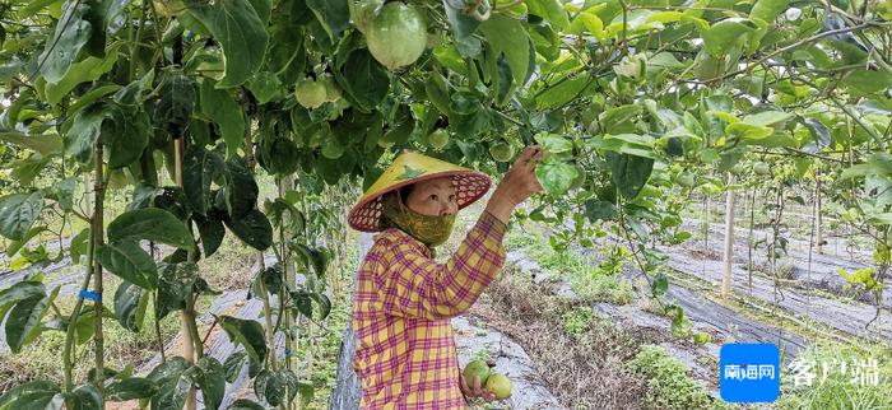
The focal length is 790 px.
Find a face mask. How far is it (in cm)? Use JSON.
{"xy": [416, 222], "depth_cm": 239.8}
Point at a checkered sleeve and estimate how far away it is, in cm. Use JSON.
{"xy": [441, 279], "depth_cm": 208.7}
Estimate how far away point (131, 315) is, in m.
1.739
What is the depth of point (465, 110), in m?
1.672
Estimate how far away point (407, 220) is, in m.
2.404
